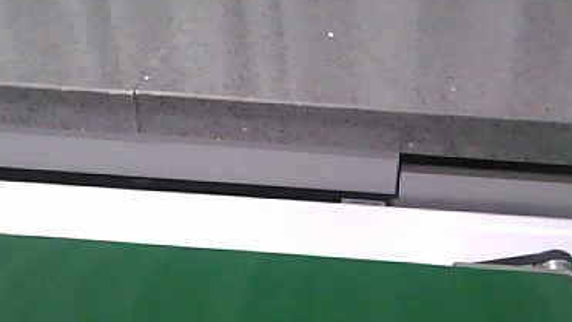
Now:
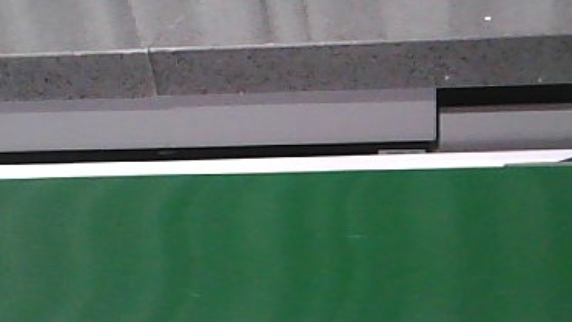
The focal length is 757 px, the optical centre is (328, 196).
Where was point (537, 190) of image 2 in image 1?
[479, 295]
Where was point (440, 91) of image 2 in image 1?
[403, 156]
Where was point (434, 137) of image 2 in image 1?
[394, 192]
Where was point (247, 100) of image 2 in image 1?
[223, 143]
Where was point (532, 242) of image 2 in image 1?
out of view
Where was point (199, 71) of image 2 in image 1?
[180, 116]
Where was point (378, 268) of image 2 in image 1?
out of view
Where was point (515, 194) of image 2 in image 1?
[460, 299]
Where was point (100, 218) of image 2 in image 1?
[89, 291]
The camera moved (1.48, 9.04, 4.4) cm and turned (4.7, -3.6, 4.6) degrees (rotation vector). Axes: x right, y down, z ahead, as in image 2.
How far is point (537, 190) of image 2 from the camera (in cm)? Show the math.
Same point in image 1: (479, 295)
Lens distortion: small
Without the rotation = (479, 295) rotated by (-4.7, 3.6, -4.6) degrees = (542, 346)
Disparity in y = 346 - 190 = 156 px
Pixels from centre = 346 - 196 = 150 px
Depth = (focal length · move down - pixels from centre · move ahead) / disparity = (757 · 9.04 - 150 · 4.4) / 156 = (6843.28 - 660) / 156 = 6183.28 / 156 = 39.6 cm
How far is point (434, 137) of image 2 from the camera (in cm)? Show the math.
Same point in image 1: (394, 192)
Lens distortion: small
Without the rotation = (394, 192) rotated by (-4.7, 3.6, -4.6) degrees = (444, 247)
Disparity in y = 247 - 137 = 110 px
Pixels from centre = 247 - 196 = 51 px
Depth = (focal length · move down - pixels from centre · move ahead) / disparity = (757 · 9.04 - 51 · 4.4) / 110 = (6843.28 - 224.4) / 110 = 6618.88 / 110 = 60.2 cm
